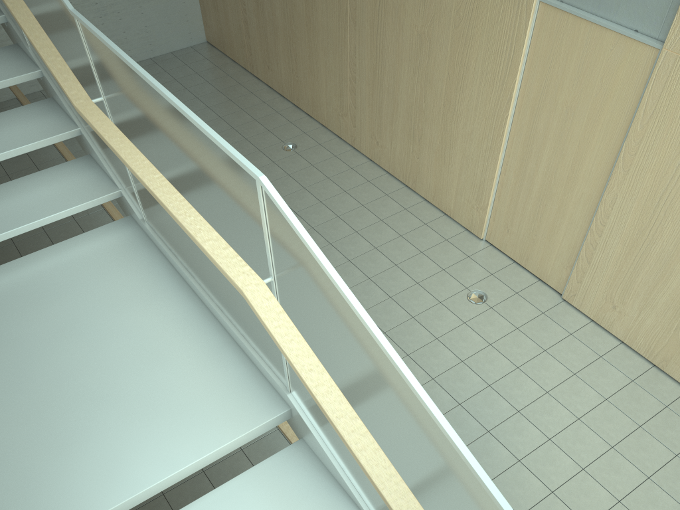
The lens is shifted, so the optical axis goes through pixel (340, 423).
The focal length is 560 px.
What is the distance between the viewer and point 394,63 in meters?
5.44

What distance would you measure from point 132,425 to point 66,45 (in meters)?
1.91

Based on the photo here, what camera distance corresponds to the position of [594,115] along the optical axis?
4075 millimetres

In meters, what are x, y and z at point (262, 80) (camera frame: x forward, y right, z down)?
(7.65, -1.05, -4.65)

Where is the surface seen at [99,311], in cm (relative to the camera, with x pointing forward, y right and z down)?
(288, -123, -58)

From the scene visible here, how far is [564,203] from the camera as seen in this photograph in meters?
4.65

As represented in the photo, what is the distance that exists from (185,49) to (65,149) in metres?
4.38

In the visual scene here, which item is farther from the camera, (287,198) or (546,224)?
(287,198)

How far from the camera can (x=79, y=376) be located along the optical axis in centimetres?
263

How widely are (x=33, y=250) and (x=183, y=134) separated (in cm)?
451

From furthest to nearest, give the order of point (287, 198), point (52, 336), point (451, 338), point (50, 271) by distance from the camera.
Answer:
point (287, 198) > point (451, 338) > point (50, 271) > point (52, 336)

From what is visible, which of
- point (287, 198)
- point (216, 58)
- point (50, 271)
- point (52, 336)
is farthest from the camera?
point (216, 58)

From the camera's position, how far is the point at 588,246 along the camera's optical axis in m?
4.62

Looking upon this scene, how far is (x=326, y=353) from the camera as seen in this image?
6.19ft

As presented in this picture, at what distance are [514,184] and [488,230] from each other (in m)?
0.59

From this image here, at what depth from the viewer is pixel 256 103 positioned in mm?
7337

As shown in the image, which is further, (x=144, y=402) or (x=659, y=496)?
(x=659, y=496)

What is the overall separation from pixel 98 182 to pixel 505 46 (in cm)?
326

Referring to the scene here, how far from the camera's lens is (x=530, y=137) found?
4.61 metres

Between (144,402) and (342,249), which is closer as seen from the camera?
(144,402)

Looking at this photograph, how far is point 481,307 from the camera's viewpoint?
5090 mm

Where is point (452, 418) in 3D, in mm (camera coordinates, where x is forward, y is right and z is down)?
(4393, 877, -46)

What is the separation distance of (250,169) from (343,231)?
14.1 ft
